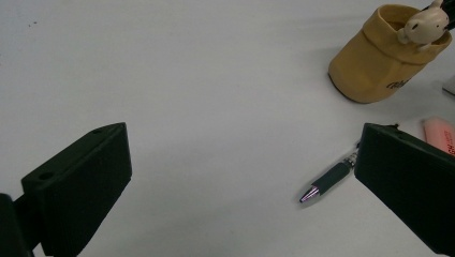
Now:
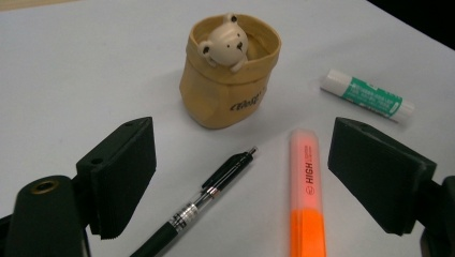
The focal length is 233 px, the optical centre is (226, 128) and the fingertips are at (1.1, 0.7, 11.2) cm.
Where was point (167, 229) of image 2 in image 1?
[342, 167]
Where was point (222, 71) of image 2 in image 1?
[406, 49]
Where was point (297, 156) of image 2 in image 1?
[438, 138]
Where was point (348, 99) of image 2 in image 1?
out of view
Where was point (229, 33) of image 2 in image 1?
[434, 16]
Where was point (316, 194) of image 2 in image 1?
out of view
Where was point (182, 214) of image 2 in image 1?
[352, 159]
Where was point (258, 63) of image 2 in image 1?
[436, 48]
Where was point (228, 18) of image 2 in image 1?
[438, 3]
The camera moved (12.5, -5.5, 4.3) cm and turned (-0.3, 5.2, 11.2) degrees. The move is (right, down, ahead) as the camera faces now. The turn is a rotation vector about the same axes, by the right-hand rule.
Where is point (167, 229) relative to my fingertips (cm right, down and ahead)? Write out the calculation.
In image 1: (342, 167)
Lens distortion: small
Corrected for the turn = (342, 167) rotated by (0.3, -5.2, -11.2) degrees = (322, 144)
Parallax in x = 322 - 167 = 155 px
Pixels from centre = 322 - 226 = 96 px
Depth = (focal length × move right - pixels from centre × move ahead) / parallax = (233 × 12.5 - 96 × 4.3) / 155 = (2912.5 - 412.8) / 155 = 2499.7 / 155 = 16.1 cm
Right of the camera = (x - centre x) × depth / focal length = (167 - 226) × 16.1 / 233 = -4.1 cm
Down from the camera = (y - centre y) × depth / focal length = (229 - 128) × 16.1 / 233 = 7.0 cm
Offset = (right, down, depth) - fingertips = (-4.1, 7.0, 16.1) - (1.1, 0.7, 11.2) = (-5.2, 6.3, 4.9) cm
Is that point where the fingertips would close? no
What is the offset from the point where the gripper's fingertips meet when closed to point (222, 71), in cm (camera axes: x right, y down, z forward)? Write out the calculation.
In image 1: (406, 49)
Lens distortion: small
Corrected for the turn = (406, 49) rotated by (0.3, -5.2, -11.2) degrees = (357, 23)
Parallax in x = 357 - 222 = 135 px
Pixels from centre = 357 - 226 = 131 px
Depth = (focal length × move right - pixels from centre × move ahead) / parallax = (233 × 12.5 - 131 × 4.3) / 135 = (2912.5 - 563.3) / 135 = 2349.2 / 135 = 17.4 cm
Right of the camera = (x - centre x) × depth / focal length = (222 - 226) × 17.4 / 233 = -0.3 cm
Down from the camera = (y - centre y) × depth / focal length = (71 - 128) × 17.4 / 233 = -4.3 cm
Offset = (right, down, depth) - fingertips = (-0.3, -4.3, 17.4) - (1.1, 0.7, 11.2) = (-1.4, -5.0, 6.2) cm
Is that point where the fingertips would close? no
